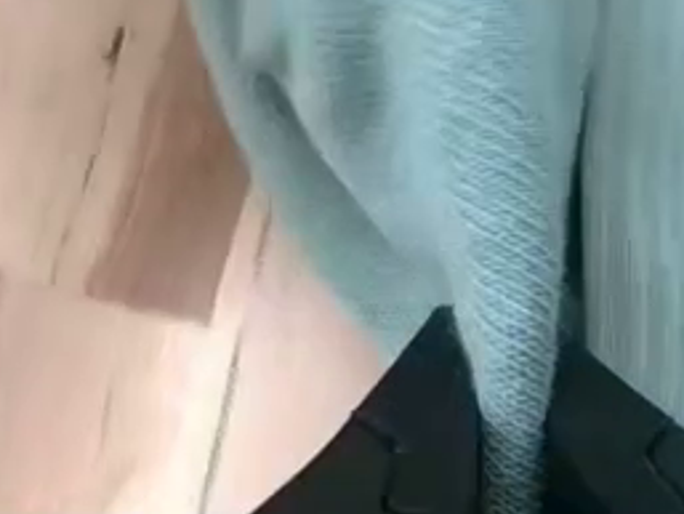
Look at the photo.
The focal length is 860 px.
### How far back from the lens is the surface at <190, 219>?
5.6 in

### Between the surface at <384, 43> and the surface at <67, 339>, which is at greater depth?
the surface at <67, 339>

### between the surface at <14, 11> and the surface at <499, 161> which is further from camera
the surface at <14, 11>

